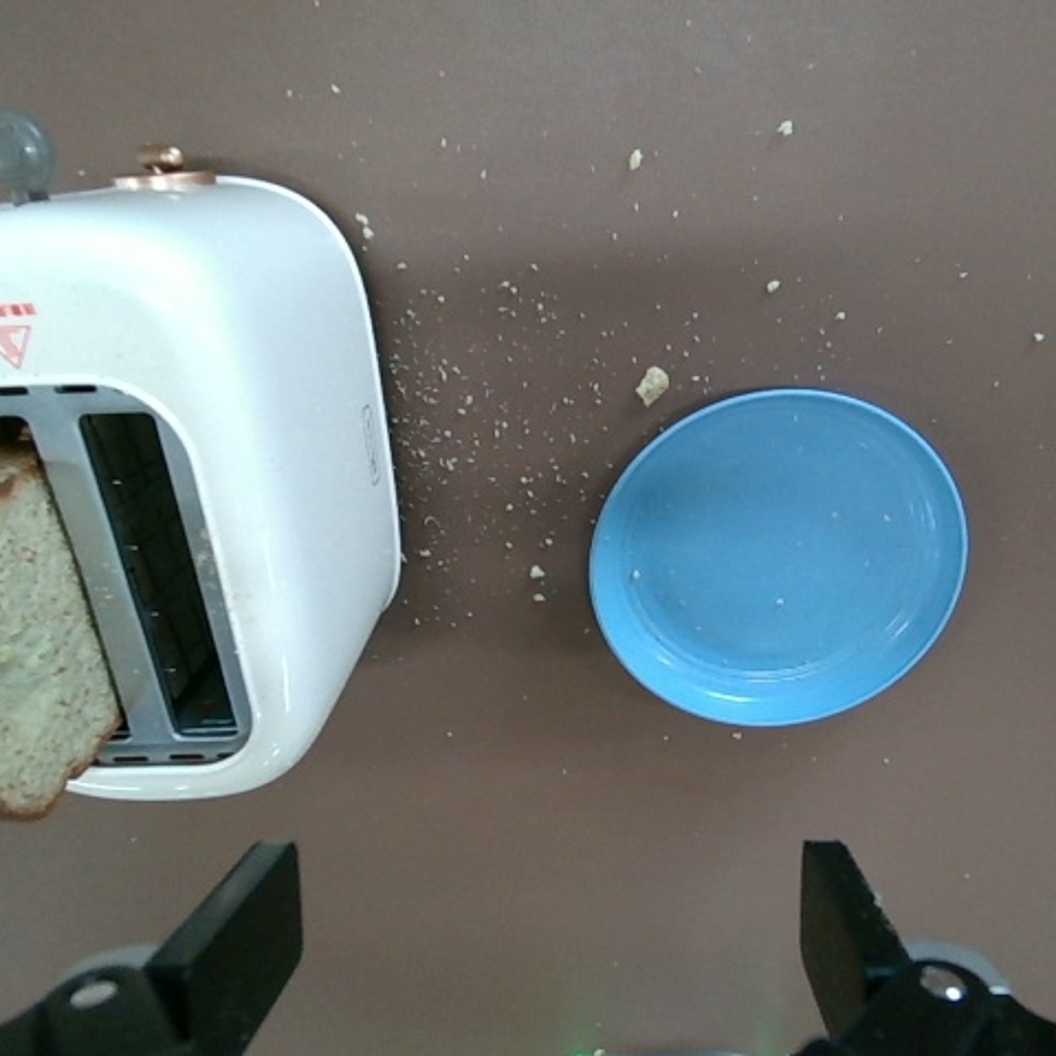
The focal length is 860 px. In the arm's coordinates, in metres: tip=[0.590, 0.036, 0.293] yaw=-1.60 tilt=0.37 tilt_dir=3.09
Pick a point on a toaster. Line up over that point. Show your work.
Toaster: pixel (227, 355)
Where the gripper would land: (588, 399)
Gap right in the picture ≈ -0.108 m
Gap up in the picture ≈ 0.064 m
Picture right, in the arm's axes = (cos(yaw), sin(yaw)) = (cos(-1.60), sin(-1.60)) = (-0.029, -1.000)
Picture up, in the arm's axes = (-sin(yaw), cos(yaw)) = (1.000, -0.029)
Move = gap right * picture right + gap up * picture up = -0.108 * (-0.029, -1.000) + 0.064 * (1.000, -0.029) = (0.067, 0.106) m
New position = tip + move = (0.590, 0.036) + (0.067, 0.106) = (0.657, 0.142) m
Length of the move = sqrt(0.067^2 + 0.106^2) = 0.125 m
Lined up to begin with (within 0.02 m)? 0.125 >= 0.02, so no
